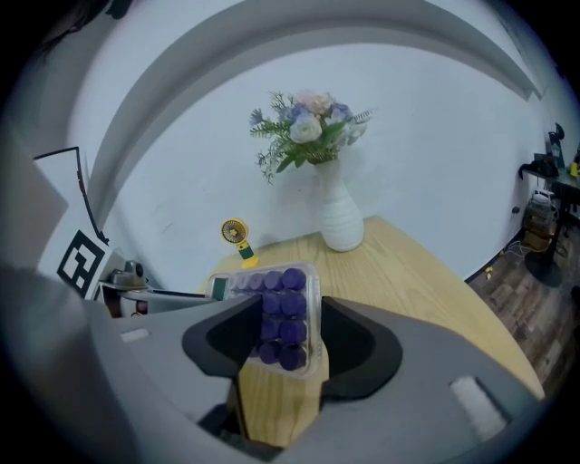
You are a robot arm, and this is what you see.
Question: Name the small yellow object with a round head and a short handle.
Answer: a small handheld fan

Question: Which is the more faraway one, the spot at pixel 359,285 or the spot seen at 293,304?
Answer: spot at pixel 359,285

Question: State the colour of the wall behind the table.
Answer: white

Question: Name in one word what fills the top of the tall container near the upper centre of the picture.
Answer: Flowers

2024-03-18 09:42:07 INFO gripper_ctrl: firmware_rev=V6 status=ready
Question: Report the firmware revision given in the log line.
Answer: V6

